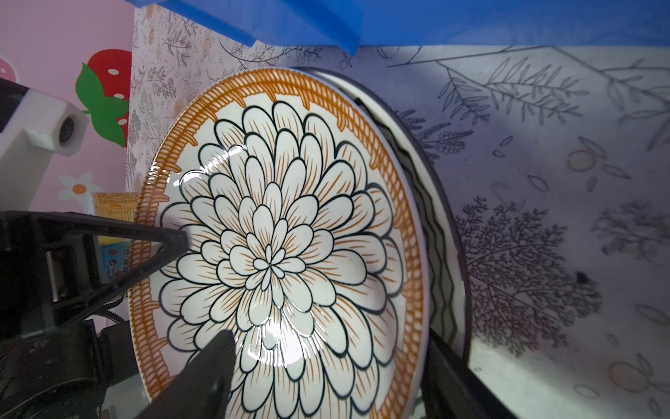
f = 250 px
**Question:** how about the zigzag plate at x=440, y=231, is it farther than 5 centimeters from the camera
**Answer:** Yes

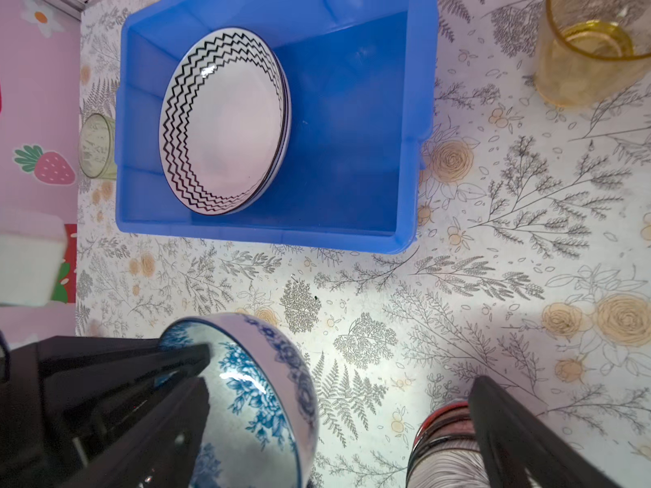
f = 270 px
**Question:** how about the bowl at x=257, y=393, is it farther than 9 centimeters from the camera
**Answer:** Yes

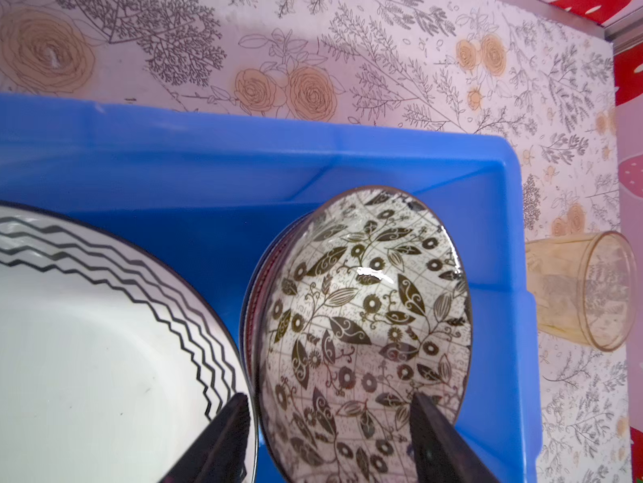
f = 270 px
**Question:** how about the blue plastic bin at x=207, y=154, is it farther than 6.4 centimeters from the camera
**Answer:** Yes

